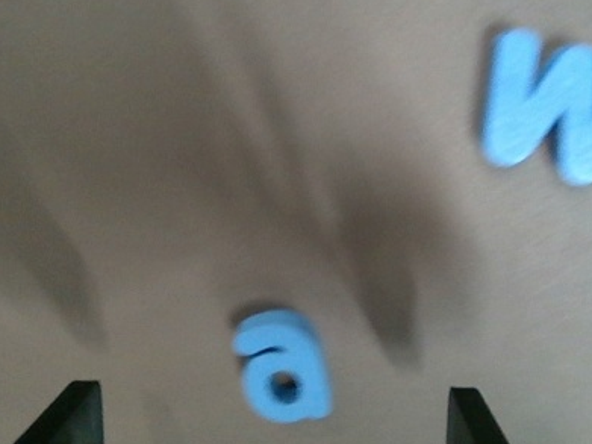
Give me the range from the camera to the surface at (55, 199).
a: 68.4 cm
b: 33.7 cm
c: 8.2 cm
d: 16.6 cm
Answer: d
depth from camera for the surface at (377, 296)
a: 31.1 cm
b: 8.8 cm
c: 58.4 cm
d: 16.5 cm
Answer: d
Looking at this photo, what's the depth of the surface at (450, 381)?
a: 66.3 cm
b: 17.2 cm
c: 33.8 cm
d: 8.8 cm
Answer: b
